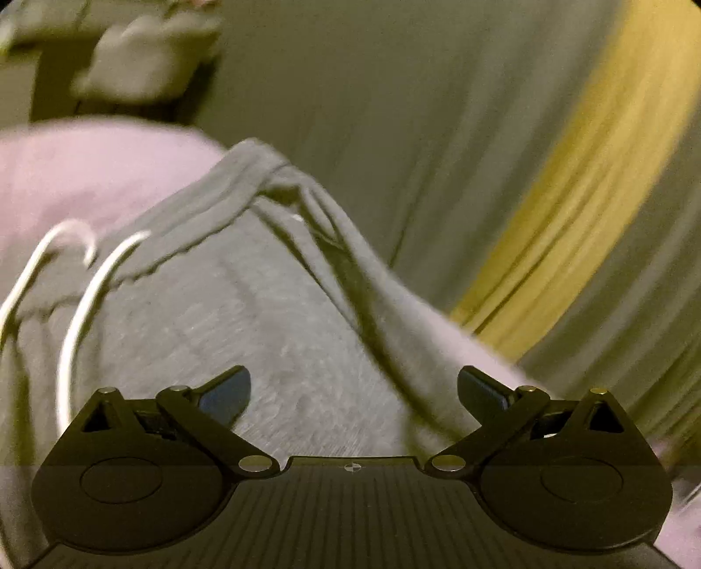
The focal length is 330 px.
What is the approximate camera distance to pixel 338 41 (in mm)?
799

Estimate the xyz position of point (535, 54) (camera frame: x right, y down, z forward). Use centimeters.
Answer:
(50.5, -64.2, 61.9)

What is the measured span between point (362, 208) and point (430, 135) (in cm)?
31.4

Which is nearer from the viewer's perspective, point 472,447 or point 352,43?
point 472,447

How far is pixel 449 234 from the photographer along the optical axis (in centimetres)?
94.4

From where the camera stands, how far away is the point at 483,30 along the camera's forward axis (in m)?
0.64

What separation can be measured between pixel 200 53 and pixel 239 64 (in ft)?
0.56

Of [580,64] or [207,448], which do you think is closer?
[207,448]

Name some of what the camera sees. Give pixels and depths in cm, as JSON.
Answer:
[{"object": "pink bed sheet", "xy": [88, 175], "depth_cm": 22.2}, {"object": "yellow strip", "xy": [568, 197], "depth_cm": 76.5}, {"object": "pale chair", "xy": [145, 62], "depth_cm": 68.6}]

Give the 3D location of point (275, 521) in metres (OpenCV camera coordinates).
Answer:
(-0.013, 0.040, 0.045)

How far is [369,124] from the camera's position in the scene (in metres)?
0.89

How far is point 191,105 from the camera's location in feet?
3.60

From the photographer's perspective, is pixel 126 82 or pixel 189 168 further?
pixel 126 82

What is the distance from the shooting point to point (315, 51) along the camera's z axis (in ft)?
2.75

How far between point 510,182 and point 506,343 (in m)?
0.52

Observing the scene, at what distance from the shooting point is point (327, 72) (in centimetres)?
86.0

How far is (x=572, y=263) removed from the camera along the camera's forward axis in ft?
2.72

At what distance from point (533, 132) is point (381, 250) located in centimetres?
59.9
